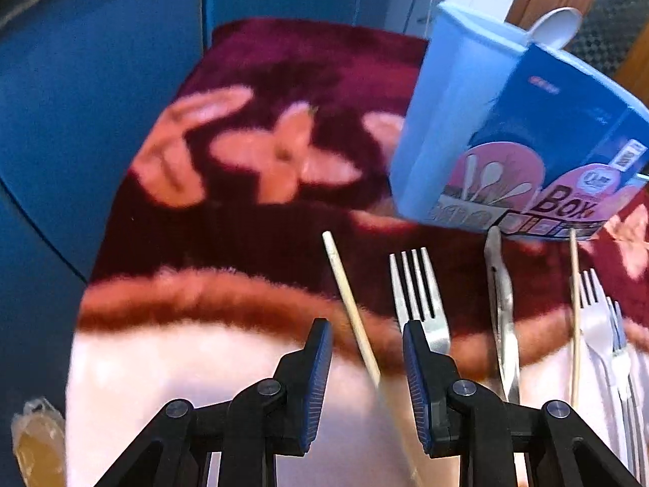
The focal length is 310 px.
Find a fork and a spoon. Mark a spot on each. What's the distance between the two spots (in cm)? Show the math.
Fork: at (426, 308), depth ≈ 14.5 cm
Spoon: at (490, 174), depth ≈ 14.5 cm
Difference in the image plane ≈ 7.4 cm
Depth difference = 14.5 − 14.5 = 0.0 cm
Straight-line distance = √(difference in the image plane² + depth difference²) = √(7.4² + 0.0²) = 7.4 cm
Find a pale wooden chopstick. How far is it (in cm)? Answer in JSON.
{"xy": [356, 322], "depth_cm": 13.6}
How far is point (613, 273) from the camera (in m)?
0.20
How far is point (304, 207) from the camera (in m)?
0.17
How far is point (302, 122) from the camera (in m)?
0.21
